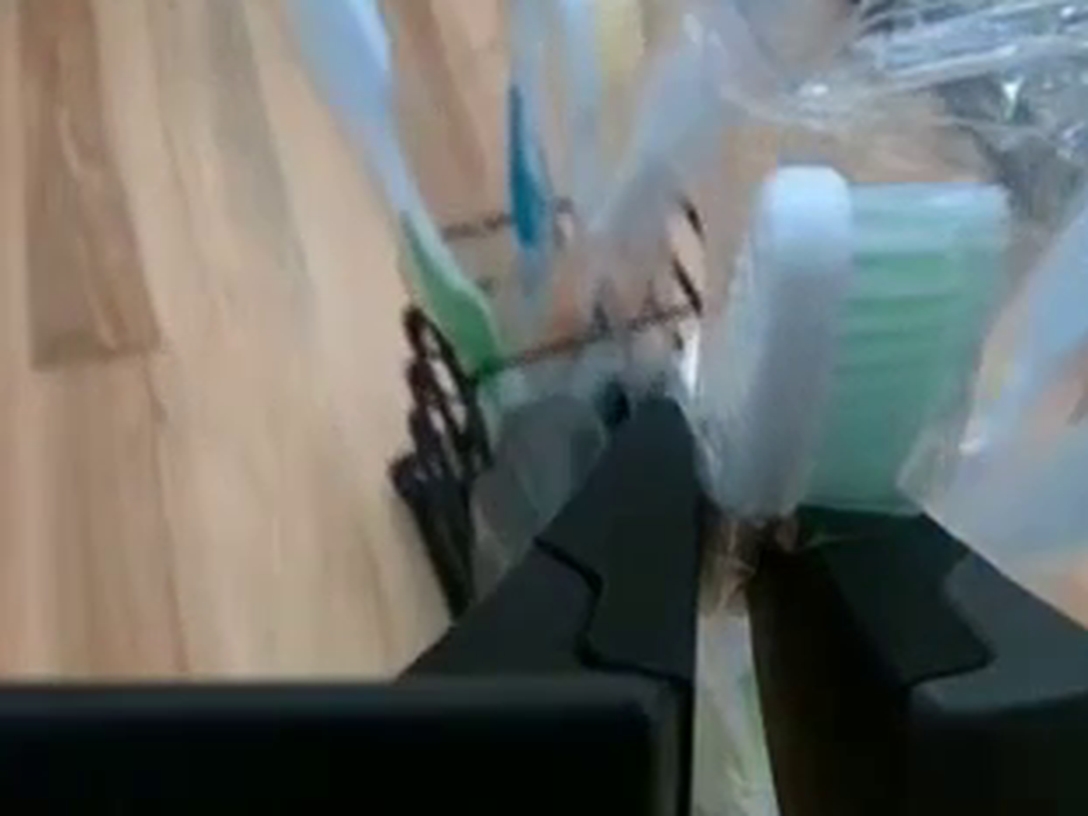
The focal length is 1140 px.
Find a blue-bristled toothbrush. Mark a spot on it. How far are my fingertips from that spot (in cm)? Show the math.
Where the fingertips would meet: pixel (719, 451), depth ≈ 10.9 cm
Blue-bristled toothbrush: pixel (844, 334), depth ≈ 7.6 cm
Forward = object depth - fingertip depth = 7.6 - 10.9 = -3.3 cm
Right of the fingertips ≈ 0.5 cm
Down from the fingertips ≈ -1.3 cm
Distance = √(forward² + right² + down²) = √((-3.3)² + 0.5² + (-1.3)²) = 3.6 cm
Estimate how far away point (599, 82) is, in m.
0.203
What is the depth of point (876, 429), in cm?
7.9
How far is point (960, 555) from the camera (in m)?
0.074
